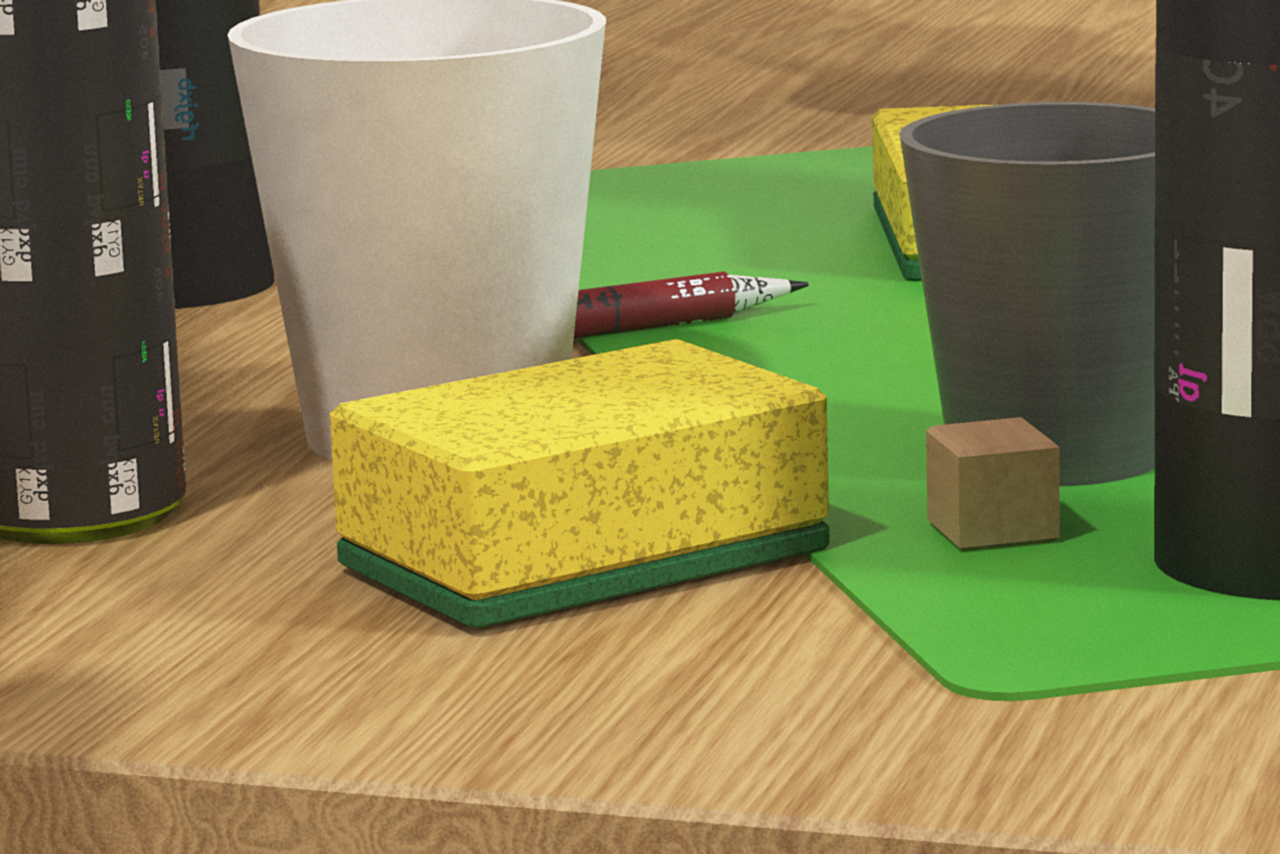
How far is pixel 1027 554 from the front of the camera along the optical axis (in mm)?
901

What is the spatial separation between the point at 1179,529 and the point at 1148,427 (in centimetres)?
8.2

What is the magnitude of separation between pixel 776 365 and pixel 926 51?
0.461 m

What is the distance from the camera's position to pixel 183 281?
1152mm

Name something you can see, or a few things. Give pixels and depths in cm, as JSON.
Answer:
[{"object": "cube", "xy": [993, 484], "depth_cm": 90.1}, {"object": "cup", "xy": [1042, 273], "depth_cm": 93.0}]

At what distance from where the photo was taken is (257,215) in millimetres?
1164

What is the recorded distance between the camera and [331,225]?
0.968 meters

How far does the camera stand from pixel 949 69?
146.9cm

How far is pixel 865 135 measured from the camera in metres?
1.359

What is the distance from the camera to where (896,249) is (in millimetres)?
1169

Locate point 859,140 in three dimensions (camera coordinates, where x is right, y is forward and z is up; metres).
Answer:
(0.073, 1.352, 0.095)

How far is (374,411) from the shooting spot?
893mm

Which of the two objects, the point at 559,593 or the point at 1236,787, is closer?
the point at 1236,787

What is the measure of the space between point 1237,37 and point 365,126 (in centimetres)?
22.1

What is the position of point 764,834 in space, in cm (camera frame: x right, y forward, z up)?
(2.3, 75.7, -7.6)

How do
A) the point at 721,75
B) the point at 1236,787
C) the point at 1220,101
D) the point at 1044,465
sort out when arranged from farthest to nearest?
1. the point at 721,75
2. the point at 1044,465
3. the point at 1220,101
4. the point at 1236,787

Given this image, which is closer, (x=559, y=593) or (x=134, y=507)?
(x=559, y=593)

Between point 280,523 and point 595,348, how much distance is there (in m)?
0.164
